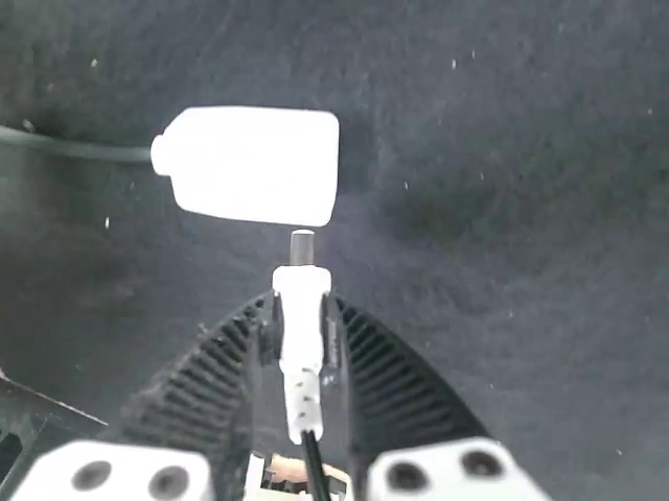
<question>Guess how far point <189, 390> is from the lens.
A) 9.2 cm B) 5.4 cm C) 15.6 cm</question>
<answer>A) 9.2 cm</answer>
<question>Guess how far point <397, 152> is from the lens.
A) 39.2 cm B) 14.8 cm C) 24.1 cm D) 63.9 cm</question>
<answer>B) 14.8 cm</answer>
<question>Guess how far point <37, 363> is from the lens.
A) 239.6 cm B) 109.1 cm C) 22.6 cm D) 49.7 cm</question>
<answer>C) 22.6 cm</answer>
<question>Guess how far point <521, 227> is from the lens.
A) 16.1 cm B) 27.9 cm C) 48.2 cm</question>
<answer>A) 16.1 cm</answer>
